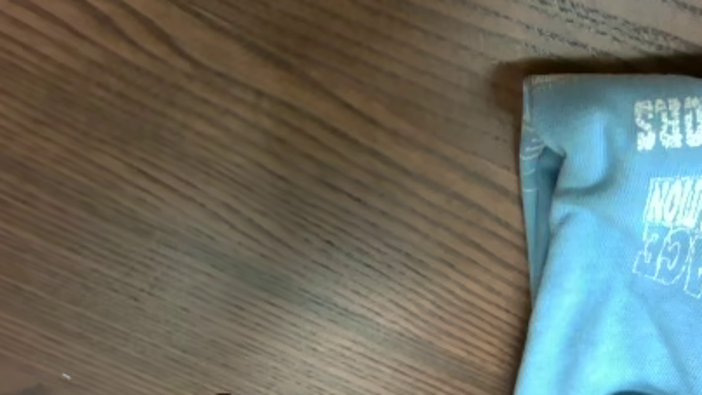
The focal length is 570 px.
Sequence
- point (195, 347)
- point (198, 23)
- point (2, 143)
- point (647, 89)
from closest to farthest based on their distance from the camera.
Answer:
point (647, 89)
point (198, 23)
point (2, 143)
point (195, 347)

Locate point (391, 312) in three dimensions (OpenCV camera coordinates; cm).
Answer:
(1.6, 4.3, 20.8)

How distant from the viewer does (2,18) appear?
7.30 inches

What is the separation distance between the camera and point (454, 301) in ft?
0.669

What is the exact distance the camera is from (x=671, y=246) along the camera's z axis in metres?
0.151

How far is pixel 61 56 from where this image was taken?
7.39 inches

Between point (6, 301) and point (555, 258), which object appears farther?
point (6, 301)

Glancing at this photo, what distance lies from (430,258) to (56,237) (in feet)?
0.435

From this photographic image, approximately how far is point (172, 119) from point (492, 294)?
0.125 m

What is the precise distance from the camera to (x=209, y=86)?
18.6cm

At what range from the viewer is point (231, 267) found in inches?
8.19

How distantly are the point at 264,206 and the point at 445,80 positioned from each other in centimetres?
7.4

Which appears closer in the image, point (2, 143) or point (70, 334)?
point (2, 143)

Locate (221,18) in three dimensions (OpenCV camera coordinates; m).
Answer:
(-0.038, -0.054, 0.178)

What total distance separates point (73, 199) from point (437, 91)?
0.424 feet

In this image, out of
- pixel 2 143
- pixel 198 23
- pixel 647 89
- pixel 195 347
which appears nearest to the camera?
pixel 647 89

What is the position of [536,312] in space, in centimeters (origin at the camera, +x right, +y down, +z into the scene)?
(6.5, 4.0, 19.1)

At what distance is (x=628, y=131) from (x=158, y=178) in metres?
0.148

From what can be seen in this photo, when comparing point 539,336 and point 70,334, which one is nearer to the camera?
point 539,336

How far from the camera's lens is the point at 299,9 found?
0.175m

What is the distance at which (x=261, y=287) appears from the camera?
0.210 metres

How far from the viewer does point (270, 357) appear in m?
0.221
